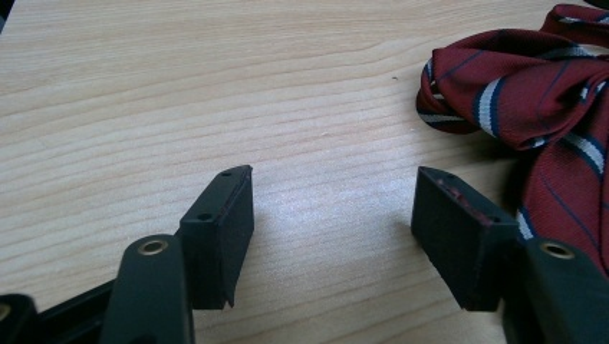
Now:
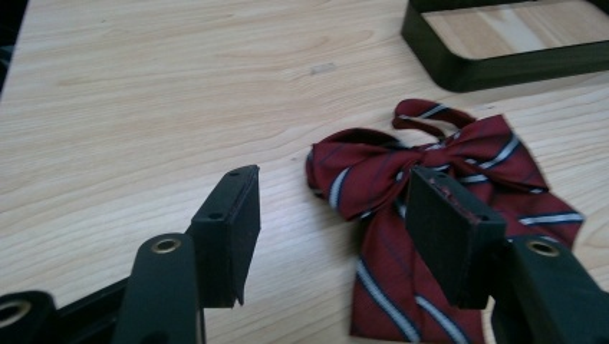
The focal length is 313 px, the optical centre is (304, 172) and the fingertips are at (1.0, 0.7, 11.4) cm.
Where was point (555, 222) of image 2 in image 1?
out of view
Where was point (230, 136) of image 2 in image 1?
[306, 45]
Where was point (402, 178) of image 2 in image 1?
[587, 97]
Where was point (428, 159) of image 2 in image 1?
out of view
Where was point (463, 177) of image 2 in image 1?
out of view
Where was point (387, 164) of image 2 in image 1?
[561, 77]
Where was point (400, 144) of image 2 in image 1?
[577, 50]
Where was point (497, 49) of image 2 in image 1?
out of view
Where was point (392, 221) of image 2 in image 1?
[564, 161]
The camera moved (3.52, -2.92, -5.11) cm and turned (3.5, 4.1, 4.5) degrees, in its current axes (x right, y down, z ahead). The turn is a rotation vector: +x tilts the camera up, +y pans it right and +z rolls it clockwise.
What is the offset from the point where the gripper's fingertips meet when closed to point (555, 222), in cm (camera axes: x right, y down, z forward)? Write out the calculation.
Match in image 1: out of view, so can't triangulate
Depth ≈ 17.0 cm
Right of the camera ≈ 13.8 cm
Down from the camera ≈ 2.8 cm
Offset = (right, down, depth) − fingertips = (13.8, 2.8, 17.0) − (1.0, 0.7, 11.4) = (12.8, 2.1, 5.6) cm
If I closed now, would that point be between the fingertips? no
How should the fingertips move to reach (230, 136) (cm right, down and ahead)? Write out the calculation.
Match in image 1: (306, 45)
Lens distortion: small
With the camera's turn undone = (306, 45) rotated by (-3.5, -4.1, -4.5) degrees = (275, 67)
Parallax in y = 67 − 136 = -69 px
Pixels from centre = 67 − 172 = -105 px
Depth = (focal length × move down − pixels from centre × move ahead) ÷ parallax = (313 × (-2.92) − (-105) × (-5.11)) ÷ (-69) = (-913.96 − 536.55) ÷ (-69) = -1450.51 ÷ (-69) = 21.0 cm
Right of the camera = (x − centre x) × depth ÷ focal length = (230 − 304) × 21.0 ÷ 313 = -5.0 cm
Down from the camera = (y − centre y) × depth ÷ focal length = (136 − 172) × 21.0 ÷ 313 = -2.4 cm
Offset = (right, down, depth) − fingertips = (-5.0, -2.4, 21.0) − (1.0, 0.7, 11.4) = (-6.0, -3.1, 9.6) cm
If I closed now, would that point be between the fingertips? no
